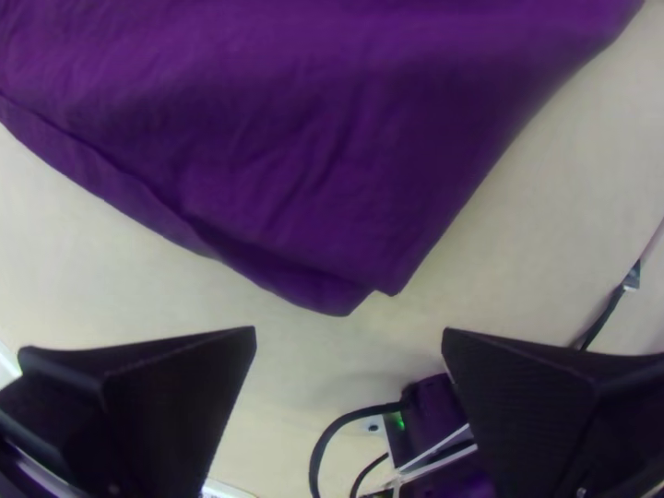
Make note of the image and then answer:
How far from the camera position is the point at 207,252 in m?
0.150

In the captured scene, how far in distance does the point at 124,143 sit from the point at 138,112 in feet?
0.058

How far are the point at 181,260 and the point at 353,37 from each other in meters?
0.140

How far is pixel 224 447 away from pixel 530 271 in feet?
0.940

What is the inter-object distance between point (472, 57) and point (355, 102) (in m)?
0.057

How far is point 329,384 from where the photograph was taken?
203mm

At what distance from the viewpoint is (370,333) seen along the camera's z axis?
18.7cm

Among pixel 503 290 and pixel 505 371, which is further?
pixel 503 290

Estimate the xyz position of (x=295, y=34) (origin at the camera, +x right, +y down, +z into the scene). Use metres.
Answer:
(-0.017, -0.091, 0.113)

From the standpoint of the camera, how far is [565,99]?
0.132 m

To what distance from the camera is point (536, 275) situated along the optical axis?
0.584ft

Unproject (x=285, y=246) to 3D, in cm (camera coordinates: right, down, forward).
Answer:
(-2.2, -0.1, 14.6)

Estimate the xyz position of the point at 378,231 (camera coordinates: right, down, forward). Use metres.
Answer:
(0.021, -0.008, 0.143)

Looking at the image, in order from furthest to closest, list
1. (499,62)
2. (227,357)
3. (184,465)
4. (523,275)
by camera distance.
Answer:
(523,275), (499,62), (227,357), (184,465)

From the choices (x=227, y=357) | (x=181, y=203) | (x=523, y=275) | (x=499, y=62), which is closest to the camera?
(x=227, y=357)

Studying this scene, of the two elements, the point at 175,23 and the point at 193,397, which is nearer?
the point at 193,397

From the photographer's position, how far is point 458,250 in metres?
0.167

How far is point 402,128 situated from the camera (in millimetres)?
127

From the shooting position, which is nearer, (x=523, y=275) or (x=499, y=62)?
(x=499, y=62)

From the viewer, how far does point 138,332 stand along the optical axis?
179 mm

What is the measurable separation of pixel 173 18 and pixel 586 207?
261 mm

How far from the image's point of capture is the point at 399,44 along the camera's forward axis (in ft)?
0.367
